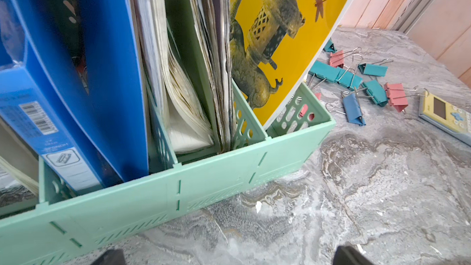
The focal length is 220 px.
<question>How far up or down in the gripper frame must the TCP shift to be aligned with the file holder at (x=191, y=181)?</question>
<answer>down by 24 millimetres</answer>
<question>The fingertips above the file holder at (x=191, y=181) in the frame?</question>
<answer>no</answer>
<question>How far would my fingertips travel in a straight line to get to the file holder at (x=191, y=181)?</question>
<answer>85 millimetres</answer>
